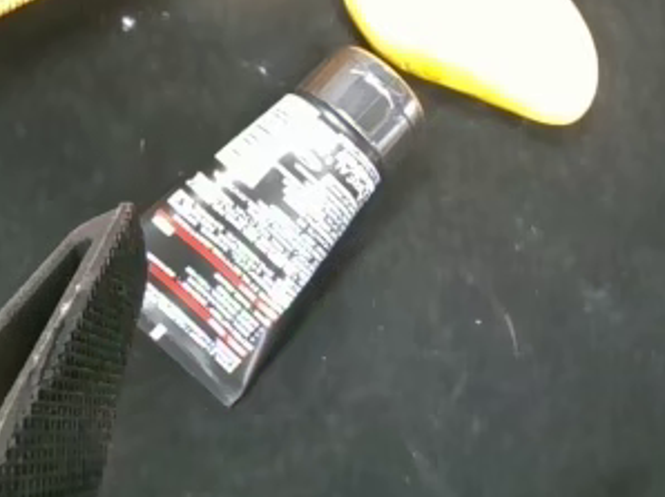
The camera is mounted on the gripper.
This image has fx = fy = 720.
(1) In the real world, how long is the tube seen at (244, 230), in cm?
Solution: approx. 13.0 cm
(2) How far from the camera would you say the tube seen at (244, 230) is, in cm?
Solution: approx. 25.6 cm
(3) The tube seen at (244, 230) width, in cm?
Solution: approx. 5.3 cm
